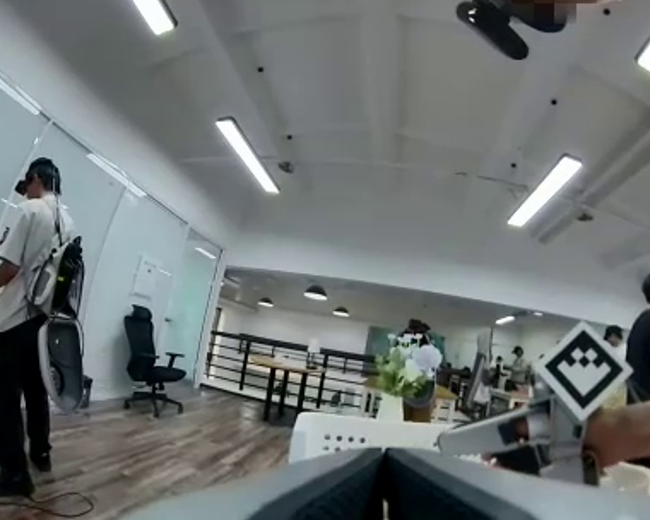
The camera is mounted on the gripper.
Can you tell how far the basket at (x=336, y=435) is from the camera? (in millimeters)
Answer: 280mm
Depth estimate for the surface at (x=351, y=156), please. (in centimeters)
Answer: 358cm
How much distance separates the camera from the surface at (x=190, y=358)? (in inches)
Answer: 142in
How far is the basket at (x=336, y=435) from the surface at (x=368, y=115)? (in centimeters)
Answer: 326cm
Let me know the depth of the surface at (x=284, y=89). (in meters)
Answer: 2.79m
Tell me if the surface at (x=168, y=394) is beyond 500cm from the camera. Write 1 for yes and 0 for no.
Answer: 0
